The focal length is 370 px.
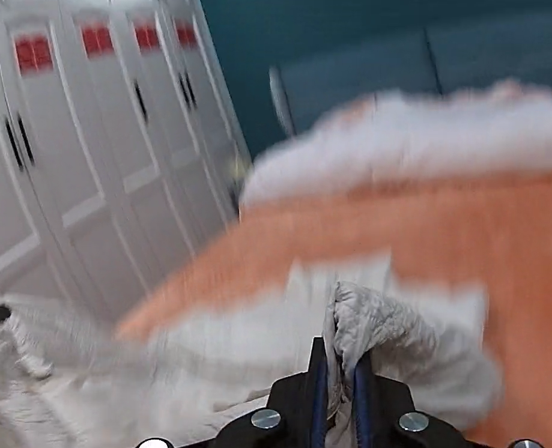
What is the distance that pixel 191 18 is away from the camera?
2.278 metres

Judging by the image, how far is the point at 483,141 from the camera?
0.984 meters

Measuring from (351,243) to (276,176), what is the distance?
61.3 centimetres

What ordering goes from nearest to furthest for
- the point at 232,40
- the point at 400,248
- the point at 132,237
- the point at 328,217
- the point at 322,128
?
1. the point at 400,248
2. the point at 328,217
3. the point at 132,237
4. the point at 322,128
5. the point at 232,40

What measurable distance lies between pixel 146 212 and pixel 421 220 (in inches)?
54.16

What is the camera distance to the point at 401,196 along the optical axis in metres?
1.145

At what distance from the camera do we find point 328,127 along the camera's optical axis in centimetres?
197.2

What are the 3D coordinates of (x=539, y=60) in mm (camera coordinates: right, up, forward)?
(1317, 904, 1435)

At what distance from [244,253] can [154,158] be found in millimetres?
1053

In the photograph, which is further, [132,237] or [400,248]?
[132,237]

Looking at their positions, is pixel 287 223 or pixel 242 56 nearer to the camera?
pixel 287 223

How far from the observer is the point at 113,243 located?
5.246 ft

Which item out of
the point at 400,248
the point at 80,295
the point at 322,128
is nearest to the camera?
the point at 400,248

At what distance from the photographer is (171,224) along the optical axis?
1.949 m

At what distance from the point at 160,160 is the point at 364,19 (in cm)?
141.3

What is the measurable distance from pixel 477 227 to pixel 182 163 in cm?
171.5

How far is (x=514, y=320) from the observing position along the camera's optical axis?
446 millimetres

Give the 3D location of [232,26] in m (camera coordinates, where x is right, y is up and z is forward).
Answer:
(-0.351, 1.367, 2.310)

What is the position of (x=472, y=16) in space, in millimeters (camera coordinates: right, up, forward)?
(1025, 1199, 1615)

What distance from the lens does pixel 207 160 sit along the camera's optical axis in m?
2.300

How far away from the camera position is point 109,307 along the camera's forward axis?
4.960ft

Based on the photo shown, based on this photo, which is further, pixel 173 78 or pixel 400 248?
pixel 173 78

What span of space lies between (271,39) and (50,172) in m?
1.590
